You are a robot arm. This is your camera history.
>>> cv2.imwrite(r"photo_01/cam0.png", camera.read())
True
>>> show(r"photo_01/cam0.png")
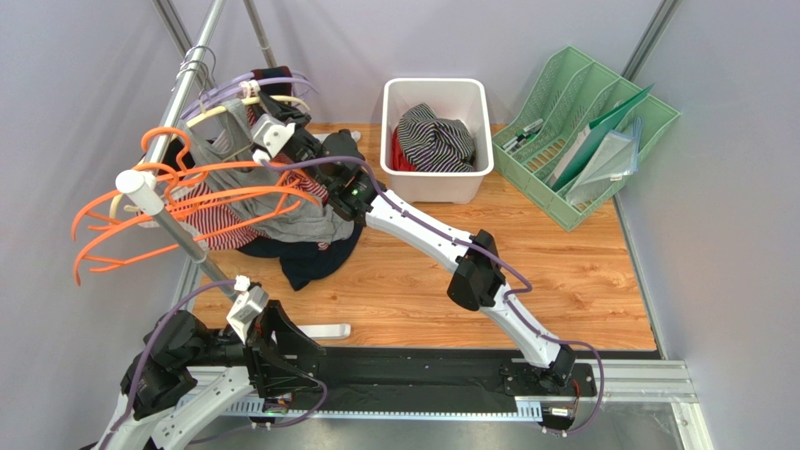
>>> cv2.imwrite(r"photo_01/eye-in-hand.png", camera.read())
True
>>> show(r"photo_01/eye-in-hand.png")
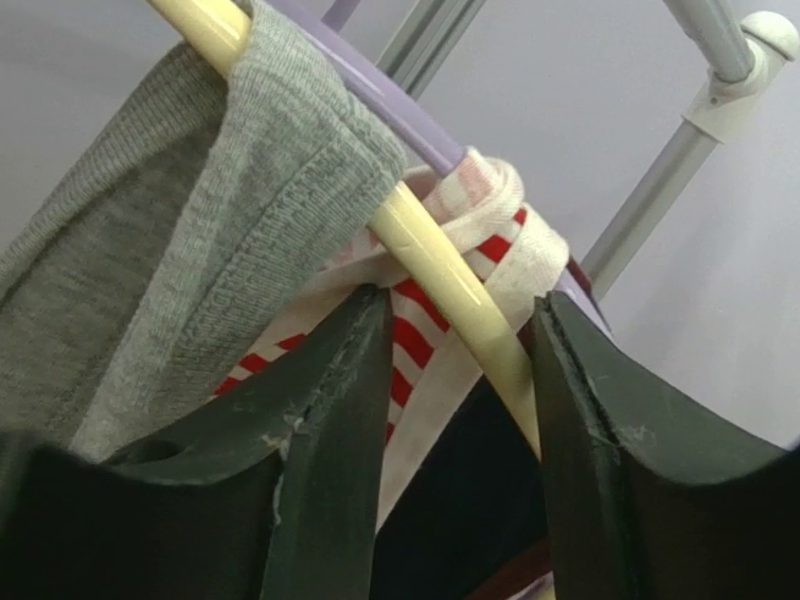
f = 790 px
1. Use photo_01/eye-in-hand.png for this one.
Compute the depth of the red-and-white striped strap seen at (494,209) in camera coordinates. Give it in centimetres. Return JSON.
{"value_cm": 14.6}
